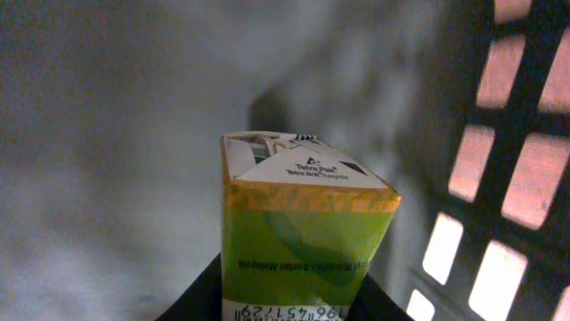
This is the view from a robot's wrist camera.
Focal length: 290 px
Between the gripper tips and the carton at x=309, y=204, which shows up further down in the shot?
the gripper tips
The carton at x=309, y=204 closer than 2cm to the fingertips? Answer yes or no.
no
